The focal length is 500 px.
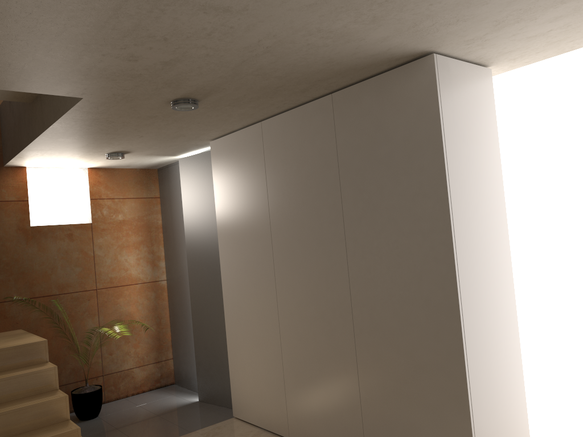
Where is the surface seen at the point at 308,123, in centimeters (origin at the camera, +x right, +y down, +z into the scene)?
(12, -67, 354)

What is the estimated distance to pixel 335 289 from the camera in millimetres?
3412

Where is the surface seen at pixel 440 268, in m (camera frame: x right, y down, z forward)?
(0.82, 0.27, 2.76)

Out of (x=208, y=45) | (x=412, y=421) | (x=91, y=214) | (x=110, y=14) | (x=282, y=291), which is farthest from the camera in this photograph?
(x=91, y=214)

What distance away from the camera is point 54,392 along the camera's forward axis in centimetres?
387

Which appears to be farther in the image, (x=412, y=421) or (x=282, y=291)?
(x=282, y=291)

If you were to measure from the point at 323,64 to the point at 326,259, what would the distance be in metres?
1.32

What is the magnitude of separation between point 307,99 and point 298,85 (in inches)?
13.5

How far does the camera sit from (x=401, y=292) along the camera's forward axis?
9.77 feet

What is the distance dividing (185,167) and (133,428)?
2.52 m

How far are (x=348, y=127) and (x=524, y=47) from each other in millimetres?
1094

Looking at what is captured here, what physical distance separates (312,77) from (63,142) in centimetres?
230

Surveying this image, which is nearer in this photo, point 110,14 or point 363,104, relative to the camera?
point 110,14

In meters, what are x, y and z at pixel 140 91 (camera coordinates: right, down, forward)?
(-0.89, -0.75, 2.98)

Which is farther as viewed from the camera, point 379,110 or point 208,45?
point 379,110

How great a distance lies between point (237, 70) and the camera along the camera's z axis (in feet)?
9.08

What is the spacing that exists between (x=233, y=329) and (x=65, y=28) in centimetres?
296

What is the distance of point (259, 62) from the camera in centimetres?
267

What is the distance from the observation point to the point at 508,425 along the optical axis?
2890 mm

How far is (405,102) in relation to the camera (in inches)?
114

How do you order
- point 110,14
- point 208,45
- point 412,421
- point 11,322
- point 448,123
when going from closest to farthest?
point 110,14
point 208,45
point 448,123
point 412,421
point 11,322

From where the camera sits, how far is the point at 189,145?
15.5 feet

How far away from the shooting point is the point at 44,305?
4.66 m
